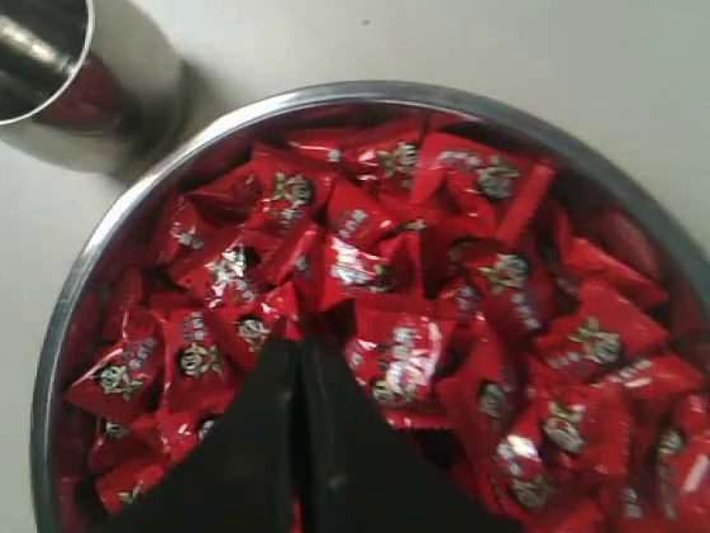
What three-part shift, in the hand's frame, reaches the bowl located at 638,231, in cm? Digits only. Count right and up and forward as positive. (10.2, 0.1, 7.2)
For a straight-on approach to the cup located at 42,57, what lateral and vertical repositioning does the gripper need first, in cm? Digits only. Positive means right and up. (-10.0, 4.3)
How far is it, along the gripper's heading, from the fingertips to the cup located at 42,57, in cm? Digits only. 15.2
